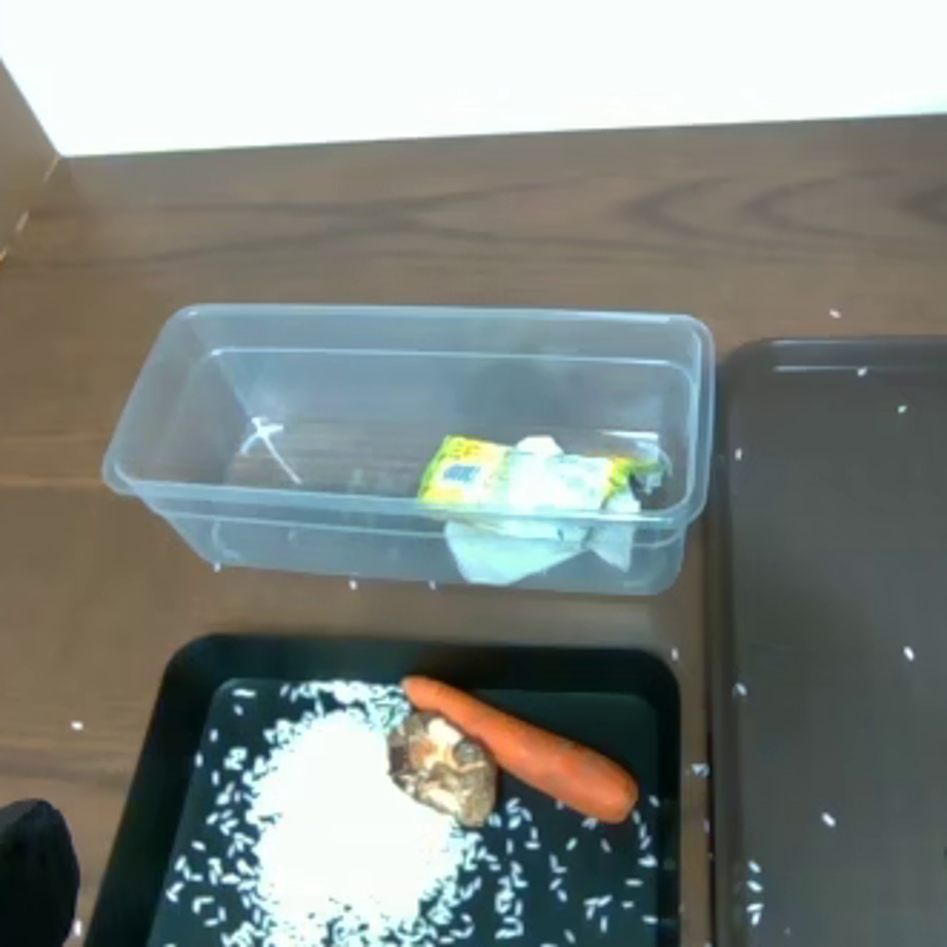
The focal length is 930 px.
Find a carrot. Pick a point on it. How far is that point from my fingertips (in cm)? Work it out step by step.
Where the fingertips would meet: at (506, 844), depth ≈ 9.5 cm
Carrot: at (539, 756), depth ≈ 45.7 cm
Ahead = object depth - fingertip depth = 45.7 - 9.5 = 36.2 cm
Right of the fingertips ≈ 1.2 cm
Down from the fingertips ≈ 8.5 cm
Total distance = √(ahead² + right² + down²) = √(36.2² + 1.2² + 8.5²) = 37.2 cm
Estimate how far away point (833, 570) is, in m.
0.516
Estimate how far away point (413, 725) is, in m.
0.478
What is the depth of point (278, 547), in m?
0.539
